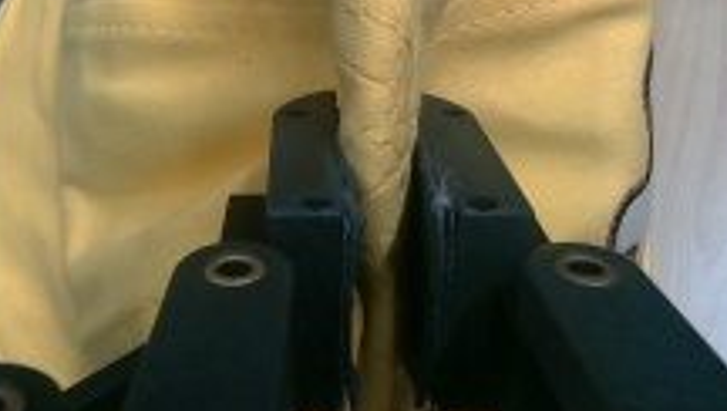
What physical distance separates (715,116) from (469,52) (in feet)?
1.138

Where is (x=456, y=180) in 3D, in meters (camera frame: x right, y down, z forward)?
(0.010, -0.003, 0.086)

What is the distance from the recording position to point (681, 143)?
432 mm

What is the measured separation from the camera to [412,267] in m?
0.093

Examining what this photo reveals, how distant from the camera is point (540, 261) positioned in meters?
0.077

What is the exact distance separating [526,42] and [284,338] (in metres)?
0.097

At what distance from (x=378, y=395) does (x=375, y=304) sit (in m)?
0.013

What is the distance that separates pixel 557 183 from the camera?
14.8 centimetres

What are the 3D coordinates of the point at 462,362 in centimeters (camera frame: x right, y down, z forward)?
(1.1, 1.7, 8.5)

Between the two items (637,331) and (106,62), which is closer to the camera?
(637,331)

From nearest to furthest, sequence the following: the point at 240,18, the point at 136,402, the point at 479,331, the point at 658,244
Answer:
the point at 136,402 < the point at 479,331 < the point at 240,18 < the point at 658,244

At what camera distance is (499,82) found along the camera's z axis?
0.476 ft

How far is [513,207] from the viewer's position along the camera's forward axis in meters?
0.082

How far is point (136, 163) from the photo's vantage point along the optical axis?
0.140 meters

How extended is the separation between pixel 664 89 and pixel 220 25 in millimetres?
382

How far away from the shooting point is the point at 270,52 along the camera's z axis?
13.0 cm

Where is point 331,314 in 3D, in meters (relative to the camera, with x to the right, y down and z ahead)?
(-0.004, 0.012, 0.083)

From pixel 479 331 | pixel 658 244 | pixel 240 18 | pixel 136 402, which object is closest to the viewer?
pixel 136 402

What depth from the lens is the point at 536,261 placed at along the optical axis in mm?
77

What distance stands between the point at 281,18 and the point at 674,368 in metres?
0.088

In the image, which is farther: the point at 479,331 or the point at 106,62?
the point at 106,62

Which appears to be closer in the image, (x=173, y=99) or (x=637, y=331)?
(x=637, y=331)

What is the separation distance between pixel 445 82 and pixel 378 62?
6.0 cm
